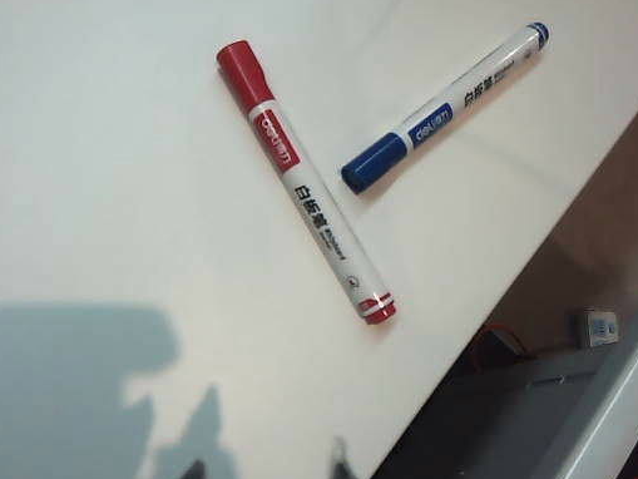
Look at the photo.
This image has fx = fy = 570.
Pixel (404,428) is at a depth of 10 inches.
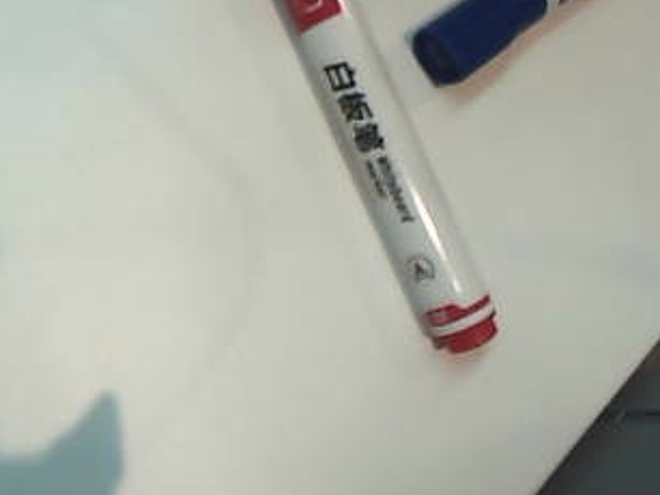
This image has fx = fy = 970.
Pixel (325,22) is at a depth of 8 inches.
